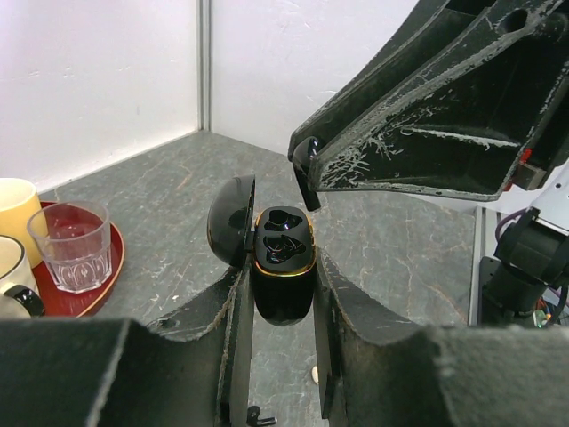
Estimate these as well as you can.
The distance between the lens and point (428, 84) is 11.6 cm.
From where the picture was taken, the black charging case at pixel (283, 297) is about 12.2 cm away.
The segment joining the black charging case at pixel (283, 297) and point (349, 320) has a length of 4.8 cm.
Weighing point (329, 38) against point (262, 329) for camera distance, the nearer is point (262, 329).
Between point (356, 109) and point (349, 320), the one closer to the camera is point (349, 320).
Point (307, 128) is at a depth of 13.6 cm.
